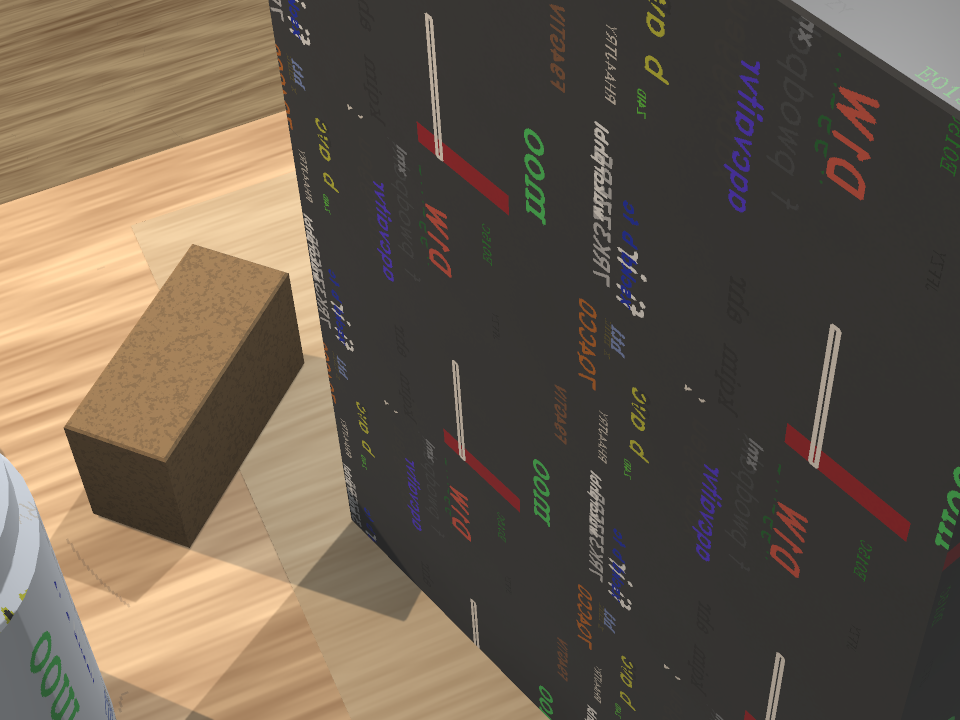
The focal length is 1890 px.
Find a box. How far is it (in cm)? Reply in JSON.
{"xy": [187, 394], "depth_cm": 56.8}
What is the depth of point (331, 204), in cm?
46.6
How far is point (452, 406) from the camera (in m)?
0.475
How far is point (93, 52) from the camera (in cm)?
216.2
